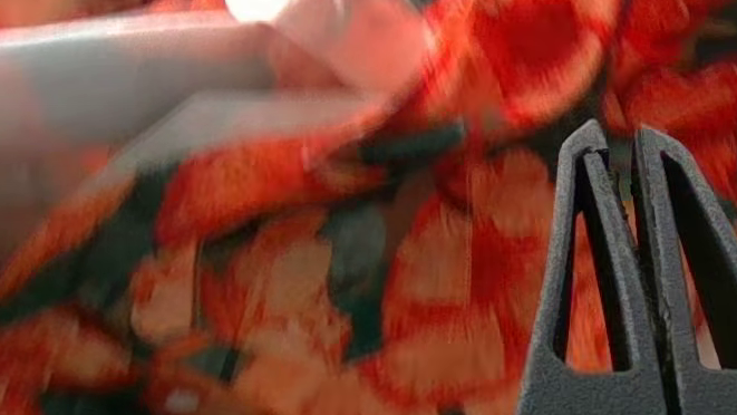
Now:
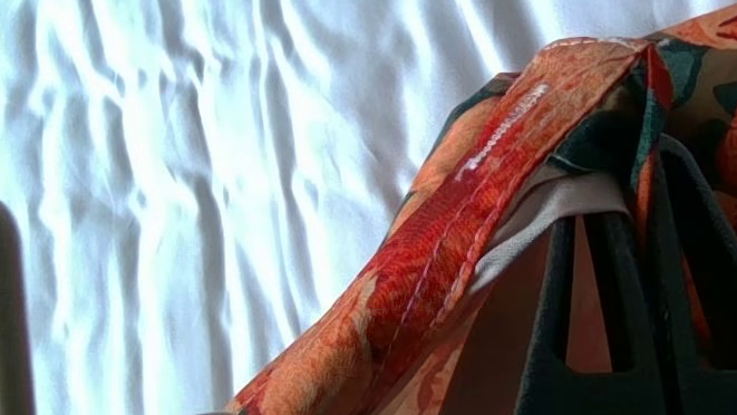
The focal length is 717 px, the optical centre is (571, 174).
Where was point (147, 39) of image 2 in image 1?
out of view
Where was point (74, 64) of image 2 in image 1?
out of view
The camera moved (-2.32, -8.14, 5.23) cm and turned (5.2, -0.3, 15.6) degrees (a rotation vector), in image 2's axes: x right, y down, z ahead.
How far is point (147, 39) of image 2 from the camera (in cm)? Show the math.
Match in image 1: out of view, so can't triangulate
Depth by eye: about 37.3 cm
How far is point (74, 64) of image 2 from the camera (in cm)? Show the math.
Match in image 1: out of view, so can't triangulate
Depth by eye: about 39.9 cm
